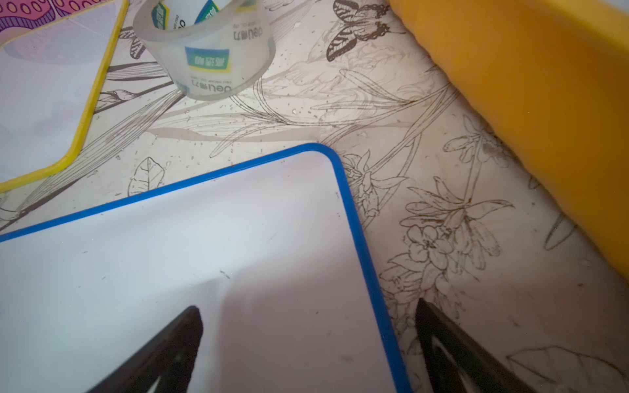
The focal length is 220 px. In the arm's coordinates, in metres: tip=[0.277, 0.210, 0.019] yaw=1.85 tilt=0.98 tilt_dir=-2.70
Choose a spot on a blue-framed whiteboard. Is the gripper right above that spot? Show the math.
Blue-framed whiteboard: at (243, 242)
Going straight down, the gripper lands at: (316, 319)
Gap right in the picture ≈ -0.044 m
Gap up in the picture ≈ 0.036 m
Picture right, in the arm's axes = (cos(yaw), sin(yaw)) = (cos(1.85), sin(1.85)) = (-0.276, 0.961)
Picture up, in the arm's axes = (-sin(yaw), cos(yaw)) = (-0.961, -0.276)
Move = gap right × picture right + gap up × picture up = -0.044 × (-0.276, 0.961) + 0.036 × (-0.961, -0.276) = (-0.022, -0.052) m
Target = tip + move = (0.277, 0.210) + (-0.022, -0.052) = (0.255, 0.158) m
Length of the move = √((-0.022)² + (-0.052)²) = 0.056 m
Lined up (within 0.02 m)? 0.056 ≥ 0.02, so no
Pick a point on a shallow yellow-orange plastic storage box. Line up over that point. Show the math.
Shallow yellow-orange plastic storage box: at (534, 59)
Going straight down, the gripper lands at: (316, 319)
Gap right in the picture ≈ 0.096 m
Gap up in the picture ≈ 0.081 m
Picture right, in the arm's axes = (cos(yaw), sin(yaw)) = (cos(1.85), sin(1.85)) = (-0.276, 0.961)
Picture up, in the arm's axes = (-sin(yaw), cos(yaw)) = (-0.961, -0.276)
Move = gap right × picture right + gap up × picture up = 0.096 × (-0.276, 0.961) + 0.081 × (-0.961, -0.276) = (-0.104, 0.070) m
Target = tip + move = (0.277, 0.210) + (-0.104, 0.070) = (0.173, 0.280) m
Length of the move = √((-0.104)² + 0.070²) = 0.125 m
Lined up before moving (within 0.02 m)? 0.125 ≥ 0.02, so no
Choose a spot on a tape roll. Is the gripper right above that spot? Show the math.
Tape roll: at (215, 55)
Going straight down, the gripper lands at: (316, 319)
Gap right in the picture ≈ -0.068 m
Gap up in the picture ≈ 0.162 m
Picture right, in the arm's axes = (cos(yaw), sin(yaw)) = (cos(1.85), sin(1.85)) = (-0.276, 0.961)
Picture up, in the arm's axes = (-sin(yaw), cos(yaw)) = (-0.961, -0.276)
Move = gap right × picture right + gap up × picture up = -0.068 × (-0.276, 0.961) + 0.162 × (-0.961, -0.276) = (-0.137, -0.110) m
Target = tip + move = (0.277, 0.210) + (-0.137, -0.110) = (0.140, 0.100) m
Length of the move = √((-0.137)² + (-0.110)²) = 0.176 m
Lined up (within 0.02 m)? 0.176 ≥ 0.02, so no
